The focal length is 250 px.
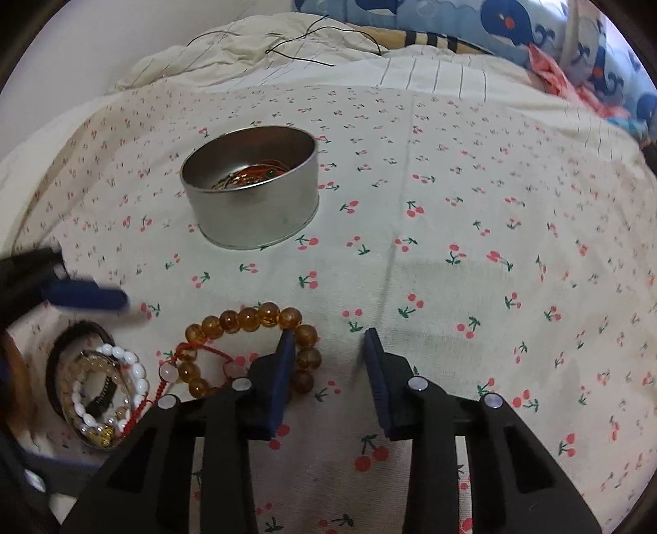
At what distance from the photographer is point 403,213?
0.162m

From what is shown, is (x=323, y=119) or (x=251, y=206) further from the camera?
(x=323, y=119)

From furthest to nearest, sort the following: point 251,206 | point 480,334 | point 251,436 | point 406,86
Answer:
point 406,86
point 251,206
point 480,334
point 251,436

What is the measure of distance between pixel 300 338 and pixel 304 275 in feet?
0.124

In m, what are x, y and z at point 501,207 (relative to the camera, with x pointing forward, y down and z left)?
(0.157, -0.053, -0.133)

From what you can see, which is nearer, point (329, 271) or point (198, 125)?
point (329, 271)

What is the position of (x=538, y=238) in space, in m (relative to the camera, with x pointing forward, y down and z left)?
(0.135, -0.027, -0.151)

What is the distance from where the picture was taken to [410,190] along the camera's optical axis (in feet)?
0.578

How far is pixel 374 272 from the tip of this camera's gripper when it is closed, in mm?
46

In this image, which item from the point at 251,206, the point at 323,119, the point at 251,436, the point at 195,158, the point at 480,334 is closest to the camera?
the point at 251,436

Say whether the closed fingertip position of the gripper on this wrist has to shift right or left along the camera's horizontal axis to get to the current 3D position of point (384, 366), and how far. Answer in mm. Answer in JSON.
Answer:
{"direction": "right", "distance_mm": 19}

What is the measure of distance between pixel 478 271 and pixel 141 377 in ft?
0.685

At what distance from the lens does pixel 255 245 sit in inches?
6.30

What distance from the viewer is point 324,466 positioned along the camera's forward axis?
8.3 cm

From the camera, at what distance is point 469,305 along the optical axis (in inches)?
4.62

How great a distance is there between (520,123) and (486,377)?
0.401 m

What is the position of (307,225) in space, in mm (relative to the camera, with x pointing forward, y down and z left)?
(167, -34, 15)

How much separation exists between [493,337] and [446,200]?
0.344ft

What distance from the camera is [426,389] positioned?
0.235 ft

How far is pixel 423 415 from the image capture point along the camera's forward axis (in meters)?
0.061

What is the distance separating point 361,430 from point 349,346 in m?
0.041

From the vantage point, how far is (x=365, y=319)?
0.409 ft

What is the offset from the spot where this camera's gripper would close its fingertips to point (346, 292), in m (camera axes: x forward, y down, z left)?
(0.004, -0.028, -0.008)

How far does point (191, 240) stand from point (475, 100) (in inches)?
17.94

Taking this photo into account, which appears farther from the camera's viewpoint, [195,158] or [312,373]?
[195,158]

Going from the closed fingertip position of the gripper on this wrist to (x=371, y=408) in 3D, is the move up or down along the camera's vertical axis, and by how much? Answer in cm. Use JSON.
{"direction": "down", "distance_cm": 2.2}

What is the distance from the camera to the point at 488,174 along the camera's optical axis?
0.186 meters
